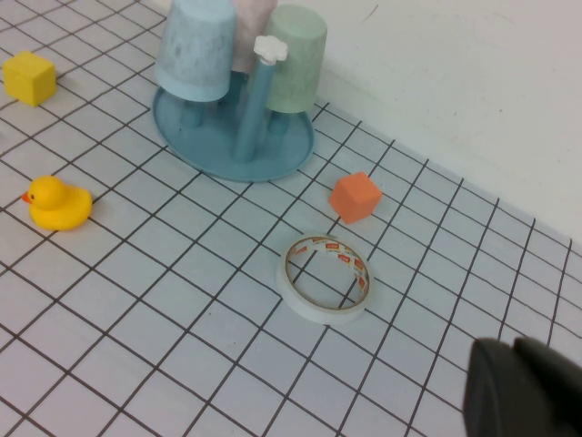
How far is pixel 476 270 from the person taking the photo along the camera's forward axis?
60.3 centimetres

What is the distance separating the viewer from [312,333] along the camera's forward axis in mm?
490

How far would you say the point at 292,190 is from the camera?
1.960 feet

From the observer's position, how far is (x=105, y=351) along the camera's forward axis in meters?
0.43

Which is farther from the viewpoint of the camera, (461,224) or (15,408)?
(461,224)

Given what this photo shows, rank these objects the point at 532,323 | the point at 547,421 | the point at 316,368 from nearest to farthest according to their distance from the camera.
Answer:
the point at 547,421
the point at 316,368
the point at 532,323

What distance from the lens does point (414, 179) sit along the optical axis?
26.36 inches

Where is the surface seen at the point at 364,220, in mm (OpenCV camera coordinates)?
(88, -4, 601)

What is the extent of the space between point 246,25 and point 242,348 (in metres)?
0.32

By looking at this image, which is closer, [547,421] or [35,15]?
[547,421]

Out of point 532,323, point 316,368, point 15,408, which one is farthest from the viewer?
point 532,323

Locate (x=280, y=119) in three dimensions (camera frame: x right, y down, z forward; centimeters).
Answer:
(-0.3, -12.0, 62.8)

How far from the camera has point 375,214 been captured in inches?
24.11

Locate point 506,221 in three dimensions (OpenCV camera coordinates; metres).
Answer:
(0.269, -0.004, 0.668)

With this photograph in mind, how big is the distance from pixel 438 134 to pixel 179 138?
0.32 meters

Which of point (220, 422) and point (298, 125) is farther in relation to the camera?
point (298, 125)

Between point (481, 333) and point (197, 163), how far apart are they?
335 mm

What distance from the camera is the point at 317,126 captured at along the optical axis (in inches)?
26.76

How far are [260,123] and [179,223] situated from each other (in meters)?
0.14

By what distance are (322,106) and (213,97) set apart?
191 millimetres

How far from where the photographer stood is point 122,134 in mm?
577

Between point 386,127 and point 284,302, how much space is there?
0.31m

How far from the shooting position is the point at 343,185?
1.885 ft
